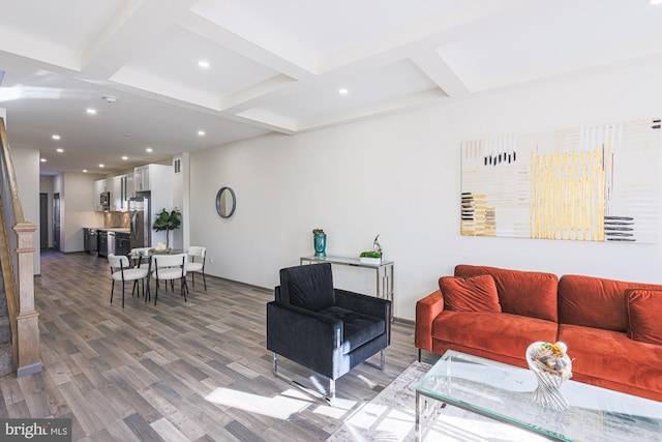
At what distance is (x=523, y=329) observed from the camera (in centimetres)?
264

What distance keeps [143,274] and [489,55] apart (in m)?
5.34

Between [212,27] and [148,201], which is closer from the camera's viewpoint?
[212,27]

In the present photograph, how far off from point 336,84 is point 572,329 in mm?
3122

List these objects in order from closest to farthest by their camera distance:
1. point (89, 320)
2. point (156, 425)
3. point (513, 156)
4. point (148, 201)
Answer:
point (156, 425)
point (513, 156)
point (89, 320)
point (148, 201)

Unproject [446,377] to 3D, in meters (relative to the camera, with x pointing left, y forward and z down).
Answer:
(-0.73, 2.07, 0.98)

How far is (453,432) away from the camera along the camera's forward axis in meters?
2.14

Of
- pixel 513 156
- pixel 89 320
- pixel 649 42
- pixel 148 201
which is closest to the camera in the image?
pixel 649 42

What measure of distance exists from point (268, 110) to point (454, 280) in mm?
3209

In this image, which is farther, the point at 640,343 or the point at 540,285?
the point at 540,285

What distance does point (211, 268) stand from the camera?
7047 millimetres

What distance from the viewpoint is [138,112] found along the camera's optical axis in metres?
4.45

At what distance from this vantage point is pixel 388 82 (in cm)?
348

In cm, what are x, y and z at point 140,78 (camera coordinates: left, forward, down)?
(194, 334, -145)

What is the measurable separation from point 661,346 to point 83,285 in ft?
26.4

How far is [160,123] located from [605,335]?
581cm

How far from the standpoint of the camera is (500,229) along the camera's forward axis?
11.4 feet

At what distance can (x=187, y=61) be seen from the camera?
3086 mm

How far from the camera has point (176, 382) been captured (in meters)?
2.76

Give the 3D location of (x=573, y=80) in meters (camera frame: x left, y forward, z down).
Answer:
(-2.26, 3.06, -1.31)

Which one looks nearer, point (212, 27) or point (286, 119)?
point (212, 27)

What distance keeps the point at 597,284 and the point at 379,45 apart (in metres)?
2.70

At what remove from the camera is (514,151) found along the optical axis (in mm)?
3365
